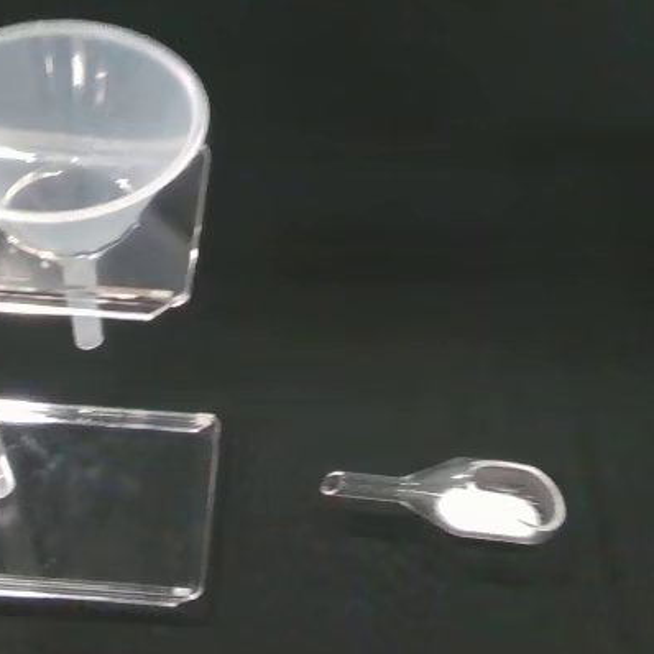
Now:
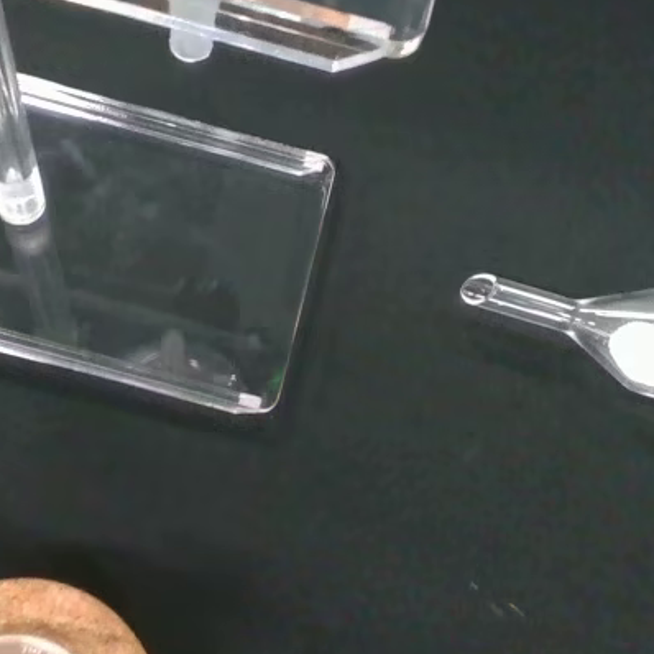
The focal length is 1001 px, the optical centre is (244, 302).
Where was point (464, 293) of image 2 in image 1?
[323, 488]
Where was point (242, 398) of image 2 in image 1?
[176, 591]
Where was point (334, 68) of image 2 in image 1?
[149, 318]
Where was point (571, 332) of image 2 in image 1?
[404, 502]
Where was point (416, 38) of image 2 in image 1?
[184, 293]
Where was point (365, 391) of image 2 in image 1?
[265, 572]
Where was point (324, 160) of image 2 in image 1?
[212, 417]
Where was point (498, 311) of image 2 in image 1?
[349, 496]
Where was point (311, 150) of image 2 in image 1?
[202, 412]
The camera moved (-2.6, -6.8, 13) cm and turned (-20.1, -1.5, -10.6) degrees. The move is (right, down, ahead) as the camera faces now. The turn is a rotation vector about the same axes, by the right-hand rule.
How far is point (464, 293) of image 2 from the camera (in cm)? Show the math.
In image 1: (323, 488)
Lens distortion: small
Corrected for the turn = (323, 488) rotated by (20.1, 1.5, 10.6) degrees = (346, 149)
Shift in y = 149 - 293 = -144 px
Pixels from centre = 149 - 302 = -153 px
Depth = (focal length * move down - pixels from centre * move ahead) / shift = (1001 * (-6.8) - (-153) * 13) / (-144) = (-6806.8 - (-1989)) / (-144) = -4817.8 / (-144) = 33.5 cm
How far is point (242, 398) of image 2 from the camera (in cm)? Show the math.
In image 1: (176, 591)
Lens distortion: small
Corrected for the turn = (176, 591) rotated by (20.1, 1.5, 10.6) degrees = (186, 220)
Shift in y = 220 - 398 = -178 px
Pixels from centre = 220 - 302 = -82 px
Depth = (focal length * move down - pixels from centre * move ahead) / shift = (1001 * (-6.8) - (-82) * 13) / (-178) = (-6806.8 - (-1066)) / (-178) = -5740.8 / (-178) = 32.3 cm
